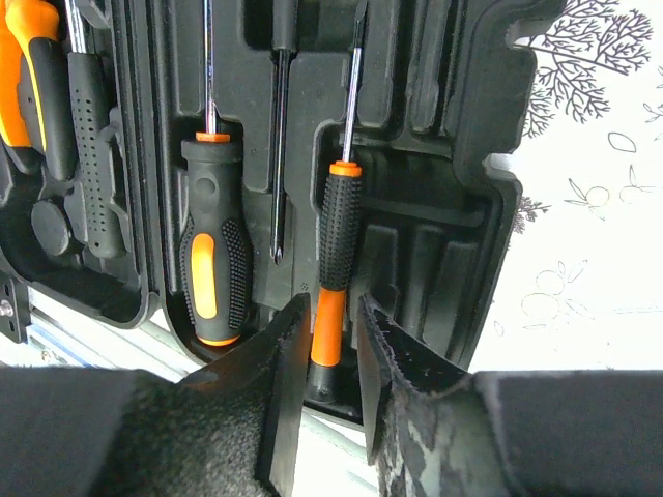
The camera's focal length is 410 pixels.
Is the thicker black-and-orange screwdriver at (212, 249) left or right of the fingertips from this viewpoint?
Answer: left
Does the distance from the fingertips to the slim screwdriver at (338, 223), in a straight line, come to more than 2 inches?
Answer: No
